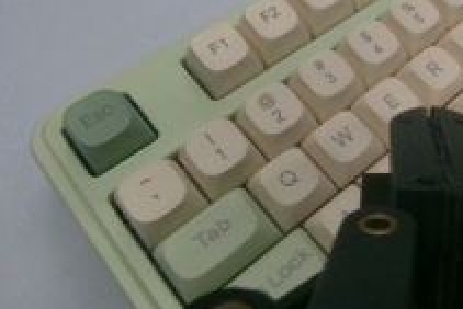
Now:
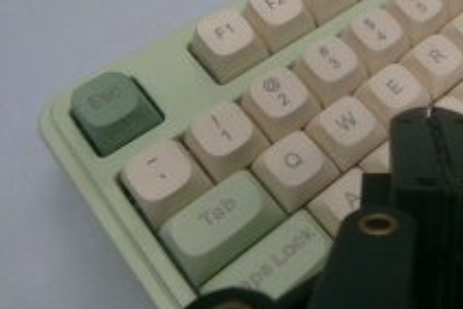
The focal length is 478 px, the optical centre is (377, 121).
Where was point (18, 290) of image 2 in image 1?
out of view
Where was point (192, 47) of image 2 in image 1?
[186, 62]
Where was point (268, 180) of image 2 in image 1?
[264, 199]
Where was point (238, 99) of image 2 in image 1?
[232, 116]
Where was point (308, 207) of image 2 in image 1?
[304, 225]
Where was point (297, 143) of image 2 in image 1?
[292, 161]
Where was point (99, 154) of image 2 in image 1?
[92, 174]
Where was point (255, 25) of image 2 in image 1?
[250, 39]
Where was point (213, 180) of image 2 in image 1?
[208, 200]
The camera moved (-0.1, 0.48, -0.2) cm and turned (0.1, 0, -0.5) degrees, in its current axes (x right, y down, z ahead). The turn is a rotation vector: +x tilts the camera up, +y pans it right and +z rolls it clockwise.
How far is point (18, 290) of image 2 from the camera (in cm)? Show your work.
Same point in image 1: out of view, so can't triangulate
Depth ≈ 13.7 cm
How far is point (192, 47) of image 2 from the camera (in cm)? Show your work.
Same point in image 1: (186, 62)
Lens distortion: small
Corrected for the turn = (186, 62) rotated by (-0.1, 0, 0.5) degrees = (187, 61)
Disparity in y = 61 − 47 = 14 px
Pixels from centre = 61 − 121 = -60 px
Depth = (focal length × move down − pixels from centre × move ahead) ÷ disparity = (478 × 0.48 − (-60) × (-0.2)) ÷ 14 = (229.44 − 12) ÷ 14 = 217.44 ÷ 14 = 15.5 cm
